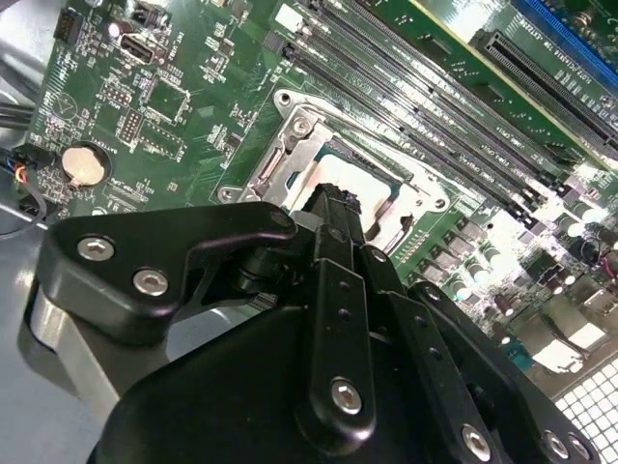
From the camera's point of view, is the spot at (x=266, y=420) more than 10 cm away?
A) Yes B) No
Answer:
B
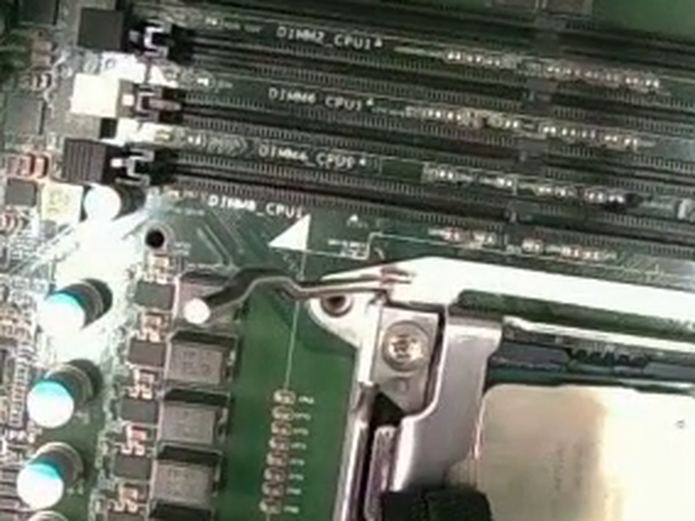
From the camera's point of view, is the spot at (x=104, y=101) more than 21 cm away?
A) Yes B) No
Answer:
B
